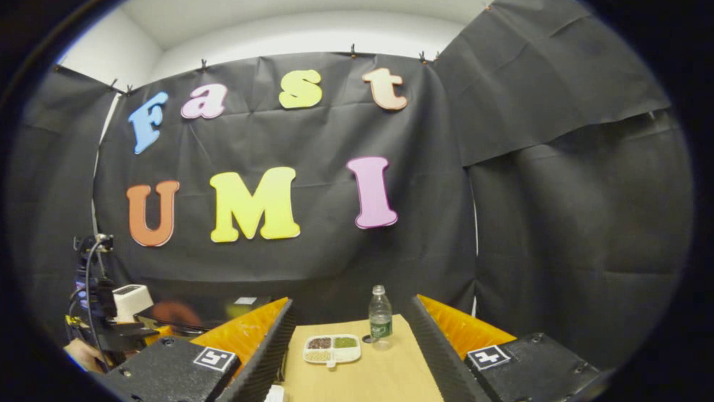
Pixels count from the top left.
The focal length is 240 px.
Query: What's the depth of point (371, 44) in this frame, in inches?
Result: Approximately 42.9 inches
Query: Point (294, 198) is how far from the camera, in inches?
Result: Approximately 33.7 inches
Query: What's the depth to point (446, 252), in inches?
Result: Approximately 35.3 inches
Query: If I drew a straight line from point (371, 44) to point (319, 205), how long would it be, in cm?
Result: Approximately 113.3 centimetres
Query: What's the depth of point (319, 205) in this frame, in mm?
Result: Approximately 865 millimetres
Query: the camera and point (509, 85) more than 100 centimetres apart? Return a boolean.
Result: False
